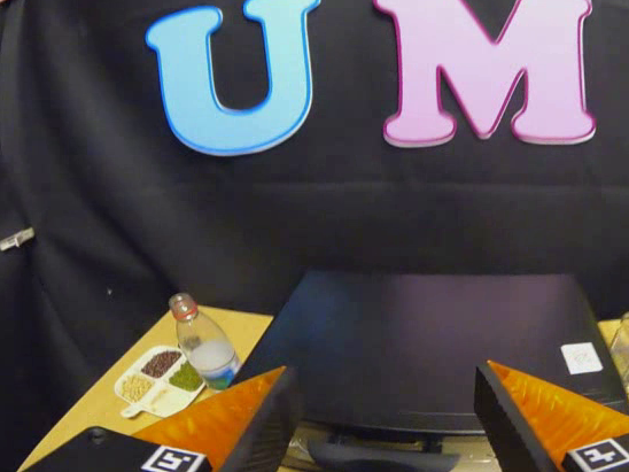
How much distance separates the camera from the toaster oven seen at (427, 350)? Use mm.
Looks like 365 millimeters.
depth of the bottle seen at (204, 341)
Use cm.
Close to 45.3 centimeters.
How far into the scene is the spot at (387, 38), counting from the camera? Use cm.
It's roughly 47.3 centimeters from the lens.
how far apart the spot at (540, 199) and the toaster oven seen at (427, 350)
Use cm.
Looks like 36.7 centimeters.
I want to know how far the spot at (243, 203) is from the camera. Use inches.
26.6 inches, roughly.
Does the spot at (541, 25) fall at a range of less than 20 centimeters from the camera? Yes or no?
No.
